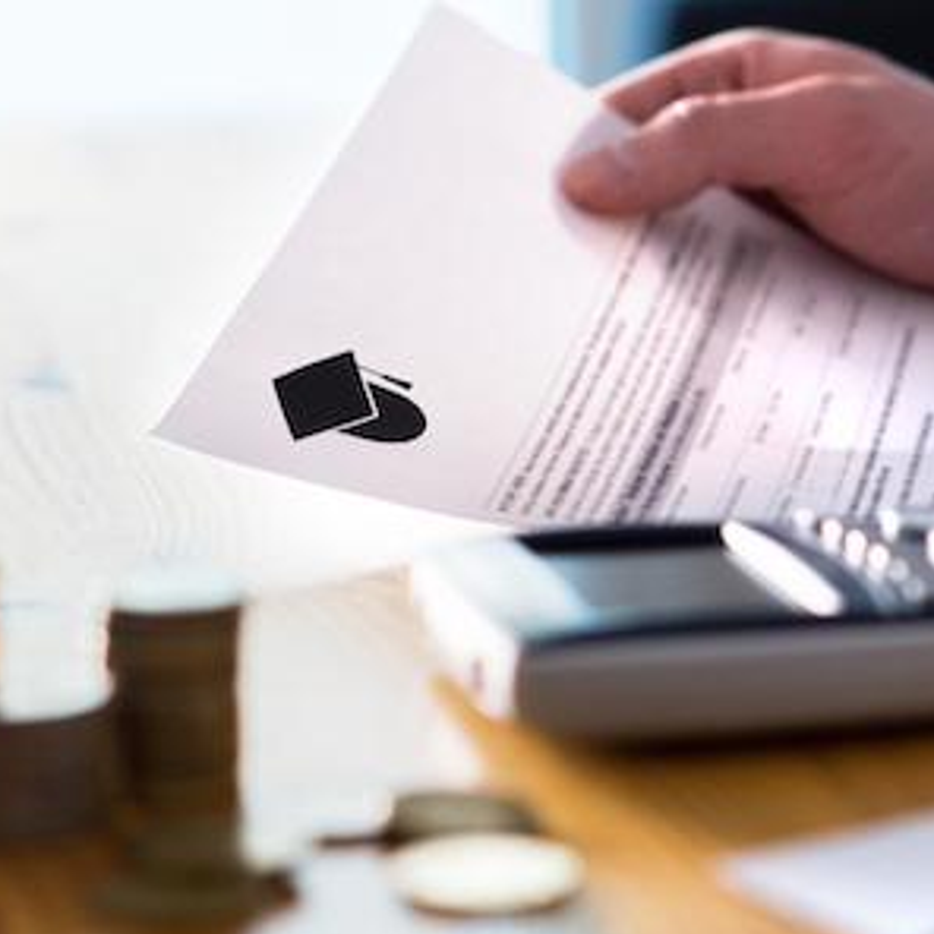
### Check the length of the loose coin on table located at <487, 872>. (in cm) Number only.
2.4

